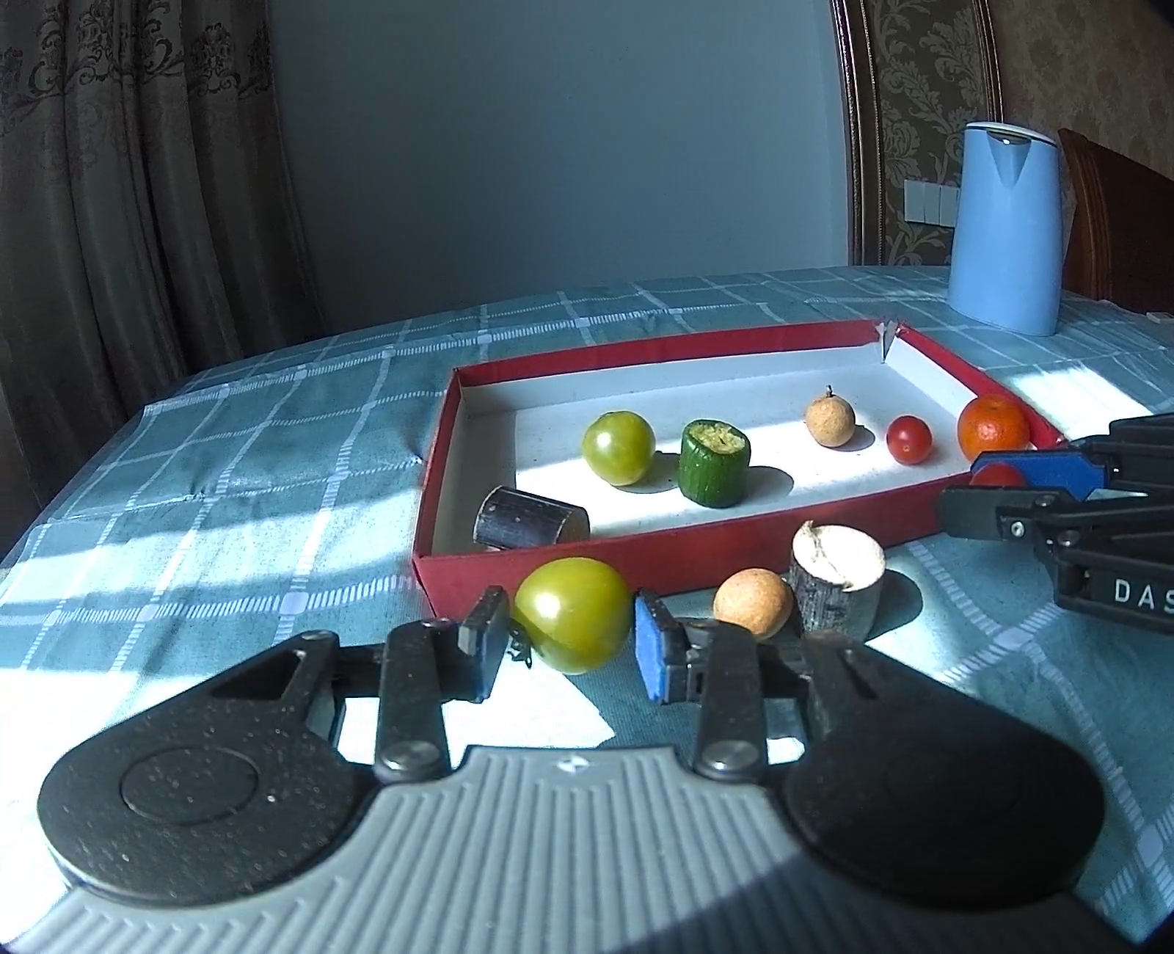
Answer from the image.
Input: What's the actual width across the green tomato at (572, 607)? Measure in cm. Round it. Don't use digits.
Output: three centimetres
Input: I'd like the distance from the camera to the cherry tomato at (910, 439). Measure in cm. Round it. Don't use digits.
Output: twenty-four centimetres
Input: the blue kettle vs the green tomato at (572, 607), which is further away
Output: the blue kettle
